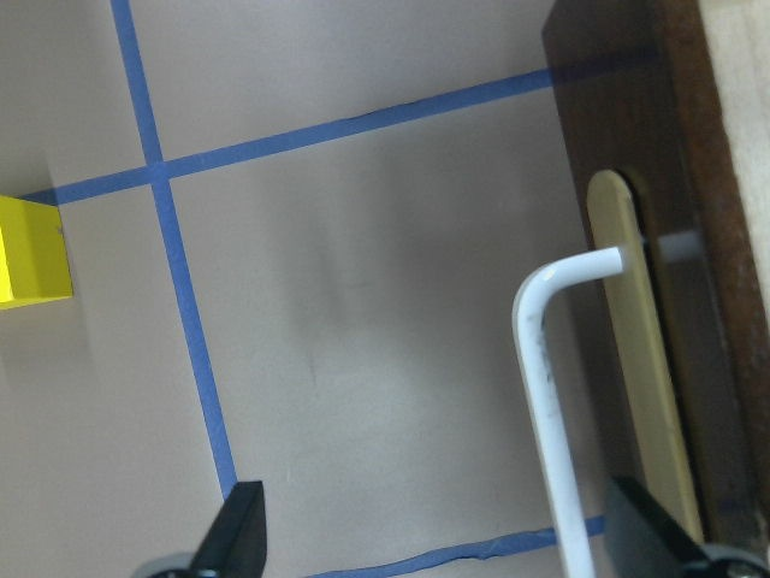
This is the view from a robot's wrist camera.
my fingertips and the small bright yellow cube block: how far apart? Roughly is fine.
0.24m
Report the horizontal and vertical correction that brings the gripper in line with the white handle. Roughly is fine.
Right by 0.06m, up by 0.06m
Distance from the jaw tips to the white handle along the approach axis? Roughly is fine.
0.03m
